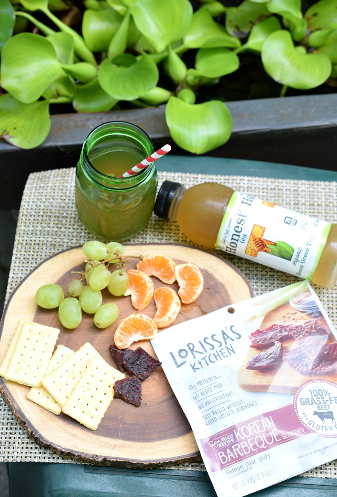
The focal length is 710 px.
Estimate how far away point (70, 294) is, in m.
0.664
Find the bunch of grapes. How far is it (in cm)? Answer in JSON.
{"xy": [91, 289], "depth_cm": 66.4}
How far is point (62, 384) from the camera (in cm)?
63.7
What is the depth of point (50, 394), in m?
0.636
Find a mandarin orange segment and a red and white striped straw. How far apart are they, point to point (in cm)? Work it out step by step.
Mandarin orange segment: at (134, 330), depth: about 66.5 cm
Red and white striped straw: at (147, 161), depth: about 61.4 cm
Gap across the image: about 15.3 cm
Depth gap = 66.5 - 61.4 = 5.1 cm
Distance = sqrt(gap across the image^2 + depth gap^2) = sqrt(15.3^2 + 5.1^2) = 16.1 cm
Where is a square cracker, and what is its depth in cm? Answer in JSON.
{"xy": [93, 393], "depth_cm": 63.7}
